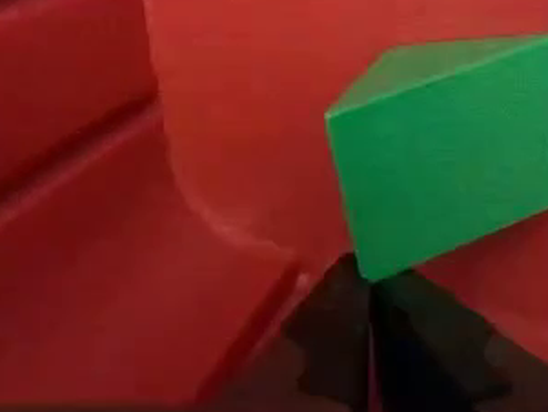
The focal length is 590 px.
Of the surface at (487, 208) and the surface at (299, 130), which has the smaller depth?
surface at (487, 208)

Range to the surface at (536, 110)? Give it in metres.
0.089

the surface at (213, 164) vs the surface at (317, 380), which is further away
surface at (213, 164)

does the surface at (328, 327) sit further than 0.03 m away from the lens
yes

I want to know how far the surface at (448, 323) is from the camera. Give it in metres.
0.076

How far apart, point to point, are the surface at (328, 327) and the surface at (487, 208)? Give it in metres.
0.036

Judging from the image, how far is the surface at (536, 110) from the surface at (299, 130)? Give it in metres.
0.051

